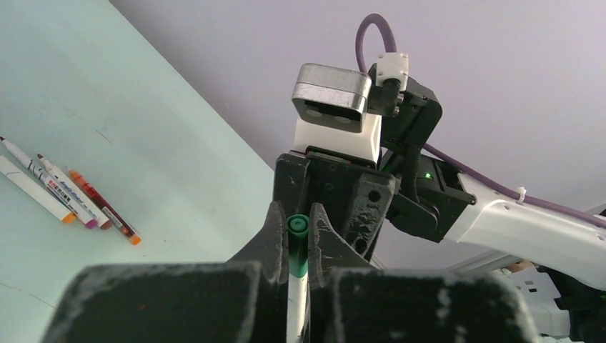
<question>Find the distance between pixel column 301, row 91 and the camera.
A: 384 millimetres B: 175 millimetres</question>
<answer>B</answer>
<question>Estimate the camera's range to pixel column 430, row 221.
A: 413 millimetres B: 279 millimetres</question>
<answer>B</answer>
<question>How far into the scene is pixel column 216, row 140, counting from the camera?
A: 1267 millimetres B: 2722 millimetres C: 590 millimetres D: 5849 millimetres</question>
<answer>C</answer>
<question>Depth to pixel column 411, row 79, please.
A: 63 millimetres B: 129 millimetres C: 263 millimetres</question>
<answer>C</answer>
<question>How far apart, point to point, are pixel column 301, row 91 and pixel column 411, row 79?
A: 133 millimetres B: 197 millimetres C: 89 millimetres</question>
<answer>A</answer>
<question>If I'm looking through this camera, how far away is pixel column 85, row 145?
A: 393 millimetres B: 96 millimetres C: 154 millimetres D: 246 millimetres</question>
<answer>A</answer>
<question>Checking: how far is pixel column 559, row 136 from my camera right now?
A: 192 millimetres B: 398 millimetres C: 277 millimetres D: 573 millimetres</question>
<answer>D</answer>
